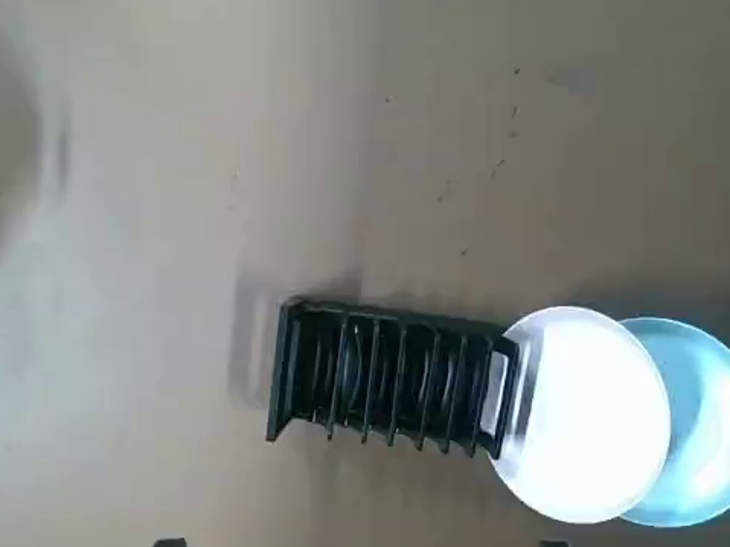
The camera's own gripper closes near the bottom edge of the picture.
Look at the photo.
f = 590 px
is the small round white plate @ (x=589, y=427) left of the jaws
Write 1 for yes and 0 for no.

0

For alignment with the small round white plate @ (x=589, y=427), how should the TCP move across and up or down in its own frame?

17.7 centimeters to the right / 6.7 centimeters down

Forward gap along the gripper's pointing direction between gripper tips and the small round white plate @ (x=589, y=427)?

36.8 centimeters

